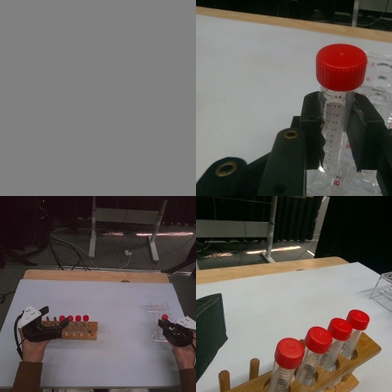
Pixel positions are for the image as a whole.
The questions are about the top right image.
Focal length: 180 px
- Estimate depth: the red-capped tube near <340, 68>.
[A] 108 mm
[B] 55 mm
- [B]
